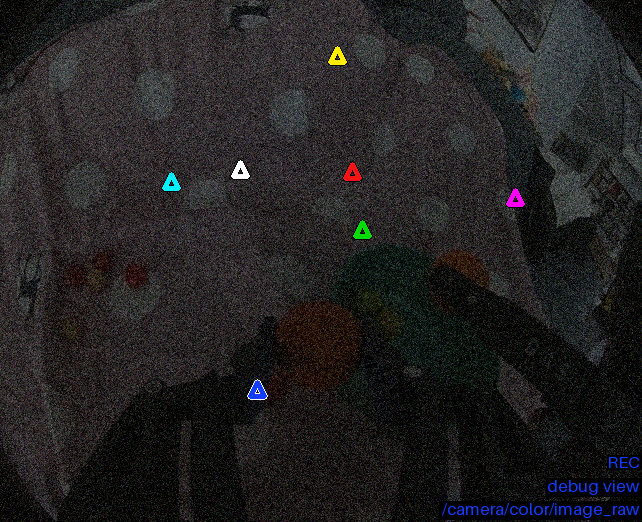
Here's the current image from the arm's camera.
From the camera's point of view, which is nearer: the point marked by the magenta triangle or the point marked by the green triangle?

The point marked by the green triangle.

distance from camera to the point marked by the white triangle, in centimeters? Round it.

34 cm.

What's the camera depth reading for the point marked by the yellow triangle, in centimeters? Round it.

27 cm.

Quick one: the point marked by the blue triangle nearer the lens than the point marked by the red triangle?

Yes.

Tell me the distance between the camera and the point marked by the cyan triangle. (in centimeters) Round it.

30 cm.

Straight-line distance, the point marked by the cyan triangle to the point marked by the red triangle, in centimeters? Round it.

31 cm.

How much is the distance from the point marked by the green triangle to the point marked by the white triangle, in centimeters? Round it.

22 cm.

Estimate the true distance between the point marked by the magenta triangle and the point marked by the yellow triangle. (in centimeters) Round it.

84 cm.

